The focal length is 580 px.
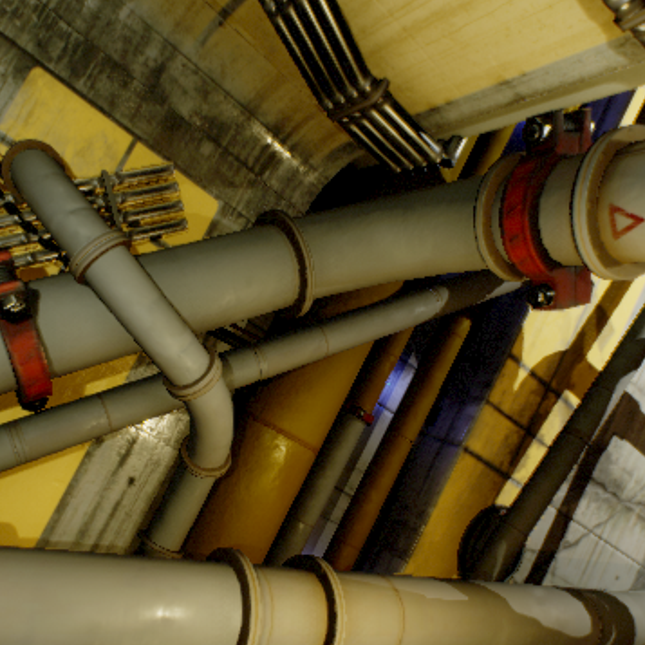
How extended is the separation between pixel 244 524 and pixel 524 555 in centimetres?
337

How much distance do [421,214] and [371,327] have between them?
3.14 feet

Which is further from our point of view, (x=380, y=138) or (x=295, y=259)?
(x=380, y=138)

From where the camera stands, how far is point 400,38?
9.73 ft

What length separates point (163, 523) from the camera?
343 cm

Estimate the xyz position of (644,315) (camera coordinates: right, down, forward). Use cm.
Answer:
(287, -2, 585)

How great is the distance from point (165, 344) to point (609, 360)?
4497mm

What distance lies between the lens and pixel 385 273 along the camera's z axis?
11.5ft

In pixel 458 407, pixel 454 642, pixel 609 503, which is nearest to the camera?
pixel 454 642

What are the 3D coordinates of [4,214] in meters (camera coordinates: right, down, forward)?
(-1.74, -0.59, 3.01)

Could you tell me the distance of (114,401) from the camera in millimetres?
3092

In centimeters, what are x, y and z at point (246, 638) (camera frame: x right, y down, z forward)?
(-36, 152, 261)

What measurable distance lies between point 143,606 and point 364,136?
2.84 metres

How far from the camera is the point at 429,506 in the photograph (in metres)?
5.11

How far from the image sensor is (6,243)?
3004mm

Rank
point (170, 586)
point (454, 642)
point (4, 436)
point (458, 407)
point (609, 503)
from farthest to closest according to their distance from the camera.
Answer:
point (609, 503) > point (458, 407) > point (454, 642) > point (4, 436) > point (170, 586)

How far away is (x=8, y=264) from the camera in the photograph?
2.44 metres

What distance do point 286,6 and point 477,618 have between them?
3.63 meters

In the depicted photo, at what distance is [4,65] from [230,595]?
9.96ft

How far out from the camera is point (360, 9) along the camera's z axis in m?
2.90

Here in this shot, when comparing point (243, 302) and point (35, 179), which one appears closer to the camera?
point (35, 179)

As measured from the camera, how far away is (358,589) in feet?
10.6

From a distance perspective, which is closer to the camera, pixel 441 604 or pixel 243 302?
pixel 243 302
